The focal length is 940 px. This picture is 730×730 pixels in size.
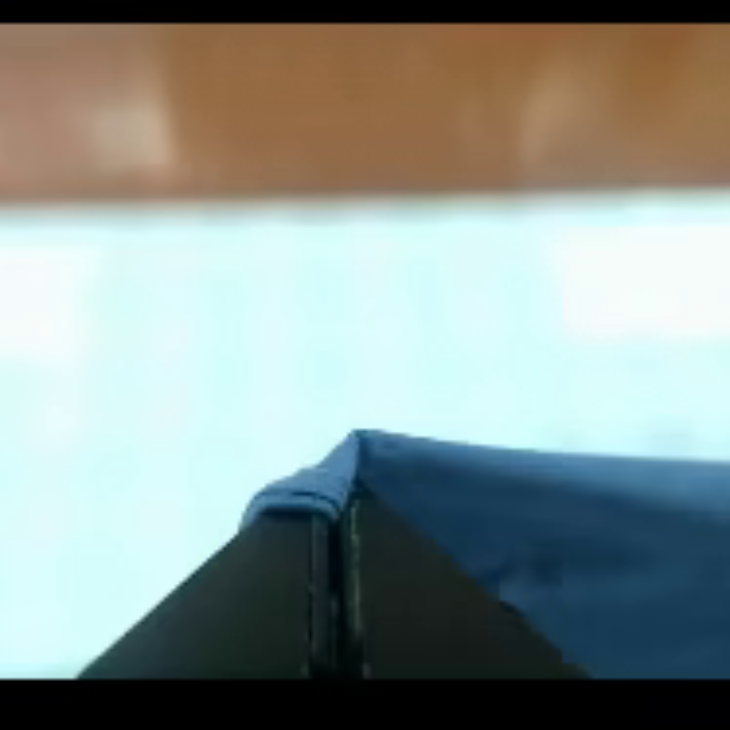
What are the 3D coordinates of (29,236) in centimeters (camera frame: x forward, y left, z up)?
(69.5, 25.0, 9.6)

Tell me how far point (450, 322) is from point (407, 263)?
0.06 metres

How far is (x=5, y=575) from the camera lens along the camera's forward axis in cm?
56.3

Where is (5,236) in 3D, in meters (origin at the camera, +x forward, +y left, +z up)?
(0.694, 0.268, 0.096)

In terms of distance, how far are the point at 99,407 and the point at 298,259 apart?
181mm

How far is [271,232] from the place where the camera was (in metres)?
0.70

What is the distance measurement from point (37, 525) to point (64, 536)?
20 mm

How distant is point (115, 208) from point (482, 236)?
279 mm

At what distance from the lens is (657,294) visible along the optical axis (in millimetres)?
690

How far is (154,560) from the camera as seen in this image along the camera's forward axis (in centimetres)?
57.2

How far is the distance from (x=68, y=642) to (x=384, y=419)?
24.1 cm

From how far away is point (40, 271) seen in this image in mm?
679

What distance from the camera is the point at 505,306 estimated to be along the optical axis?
0.68 meters

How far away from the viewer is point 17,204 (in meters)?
0.71

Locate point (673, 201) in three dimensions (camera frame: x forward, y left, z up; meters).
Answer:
(0.735, -0.240, 0.128)

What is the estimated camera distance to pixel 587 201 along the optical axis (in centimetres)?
73.2

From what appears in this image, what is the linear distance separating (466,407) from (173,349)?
20.6 cm

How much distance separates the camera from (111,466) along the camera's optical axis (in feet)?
1.98
